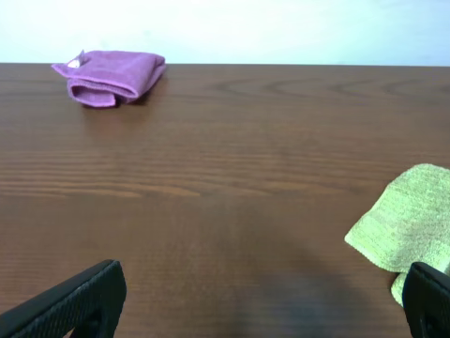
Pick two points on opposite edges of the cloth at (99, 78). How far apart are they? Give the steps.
Physical size ≈ 13.3 cm
Edge pixels: (67, 78), (157, 78)
Size in the image = 157 - 67 = 90 px
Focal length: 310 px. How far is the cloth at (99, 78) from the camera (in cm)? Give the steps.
Depth = focal length × physical size / size in the image = 310 × 13.3 / 90 = 45.8 cm
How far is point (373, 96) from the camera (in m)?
0.506
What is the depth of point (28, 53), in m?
0.587
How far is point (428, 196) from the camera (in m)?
0.326
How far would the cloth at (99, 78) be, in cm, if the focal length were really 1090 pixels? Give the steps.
Depth = focal length × physical size / size in the image = 1090 × 13.3 / 90 = 161.1 cm
